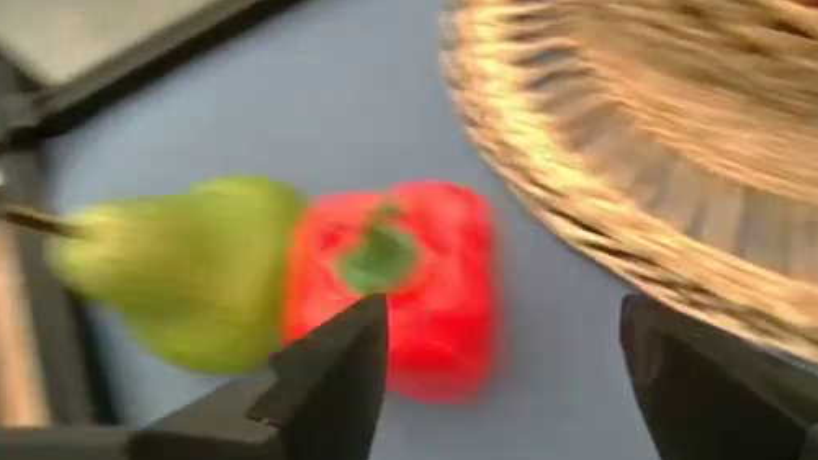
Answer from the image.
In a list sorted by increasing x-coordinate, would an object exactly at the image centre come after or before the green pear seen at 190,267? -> after
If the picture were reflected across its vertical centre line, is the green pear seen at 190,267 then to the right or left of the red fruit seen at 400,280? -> right
